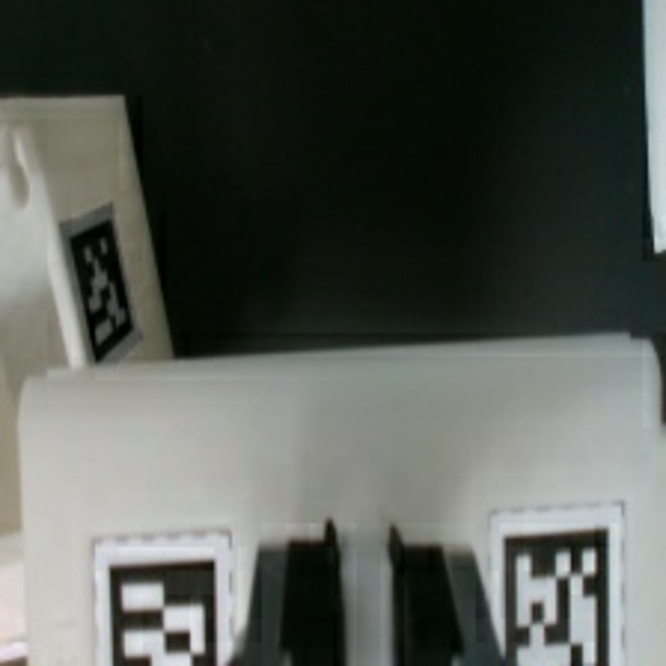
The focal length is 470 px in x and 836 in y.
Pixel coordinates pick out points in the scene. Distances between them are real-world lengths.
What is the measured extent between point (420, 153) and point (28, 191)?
10.7cm

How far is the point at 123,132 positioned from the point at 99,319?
4.2 cm

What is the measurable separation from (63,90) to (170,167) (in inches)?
1.51

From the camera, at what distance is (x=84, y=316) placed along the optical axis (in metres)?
0.122

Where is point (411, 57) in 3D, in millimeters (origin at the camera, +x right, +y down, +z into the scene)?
(23, -47, 146)

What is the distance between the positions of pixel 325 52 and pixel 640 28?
0.308ft

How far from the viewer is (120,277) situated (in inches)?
5.46

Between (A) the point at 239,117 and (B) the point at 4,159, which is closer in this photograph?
(B) the point at 4,159

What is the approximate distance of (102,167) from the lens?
0.449 ft

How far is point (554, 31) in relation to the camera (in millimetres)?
141

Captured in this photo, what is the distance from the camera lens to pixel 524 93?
0.144 m

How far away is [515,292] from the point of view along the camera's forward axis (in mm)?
154

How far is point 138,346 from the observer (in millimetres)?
143

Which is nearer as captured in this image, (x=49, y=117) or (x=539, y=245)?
(x=49, y=117)

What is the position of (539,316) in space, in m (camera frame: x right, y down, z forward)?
(0.066, -0.002, 0.154)

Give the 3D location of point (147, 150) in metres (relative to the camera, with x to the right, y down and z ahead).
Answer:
(-0.064, -0.034, 0.158)

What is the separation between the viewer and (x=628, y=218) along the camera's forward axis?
0.483 feet

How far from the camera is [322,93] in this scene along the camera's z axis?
150 mm

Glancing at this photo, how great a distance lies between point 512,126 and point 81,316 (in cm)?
12.7

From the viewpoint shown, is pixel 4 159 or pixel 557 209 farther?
pixel 557 209

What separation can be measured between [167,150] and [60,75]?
0.125 feet
